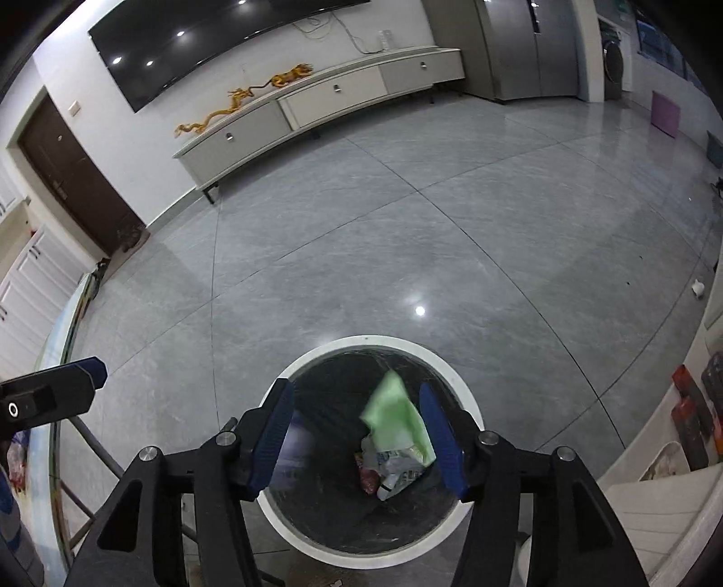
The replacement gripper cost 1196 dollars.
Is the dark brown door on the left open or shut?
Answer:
It looks shut.
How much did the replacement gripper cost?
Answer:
1196 dollars
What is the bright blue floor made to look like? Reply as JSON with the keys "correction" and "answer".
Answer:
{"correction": "The floor is grey, not bright blue.", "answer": "It looks like large, shiny stone tiles."}
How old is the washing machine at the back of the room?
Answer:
The photo can't show how old the washing machine is.
Give me the range from the camera to the spot at (454, 86).
Answer:
approximately 137.2 cm
Estimate depth: the long cabinet @ (325, 103).
Answer:
approximately 121.0 cm
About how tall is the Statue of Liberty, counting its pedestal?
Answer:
It stands about 93 metres tall from the ground to the tip of the torch.
